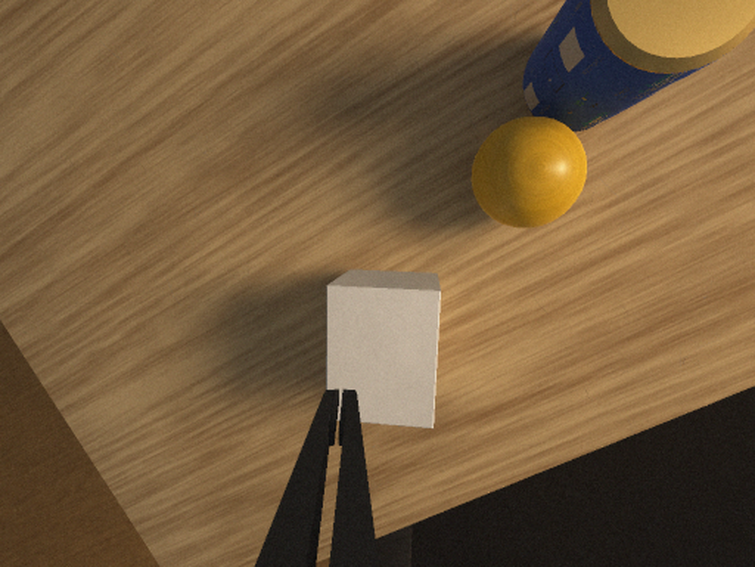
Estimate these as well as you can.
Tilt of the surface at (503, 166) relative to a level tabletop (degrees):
36°
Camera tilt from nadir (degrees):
11°
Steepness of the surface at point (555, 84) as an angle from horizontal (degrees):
90°
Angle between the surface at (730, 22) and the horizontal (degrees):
0°
